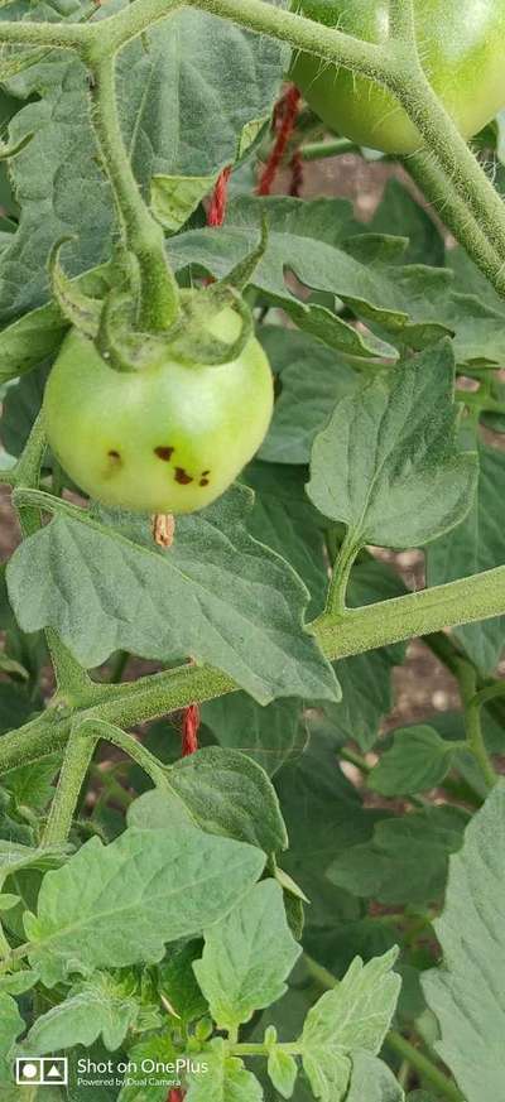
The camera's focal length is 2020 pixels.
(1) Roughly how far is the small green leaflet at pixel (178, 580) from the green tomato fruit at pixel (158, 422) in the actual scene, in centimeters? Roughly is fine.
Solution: Roughly 7 cm.
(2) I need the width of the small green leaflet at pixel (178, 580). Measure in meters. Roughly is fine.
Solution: The small green leaflet at pixel (178, 580): about 0.04 m.
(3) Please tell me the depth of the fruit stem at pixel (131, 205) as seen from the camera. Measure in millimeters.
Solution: Roughly 326 mm.
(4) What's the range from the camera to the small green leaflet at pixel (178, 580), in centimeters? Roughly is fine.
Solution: 39 cm or so.
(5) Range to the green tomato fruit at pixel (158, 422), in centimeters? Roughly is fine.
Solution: Roughly 33 cm from the viewpoint.
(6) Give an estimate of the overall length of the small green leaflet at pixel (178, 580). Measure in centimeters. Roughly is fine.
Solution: That's around 6 cm.
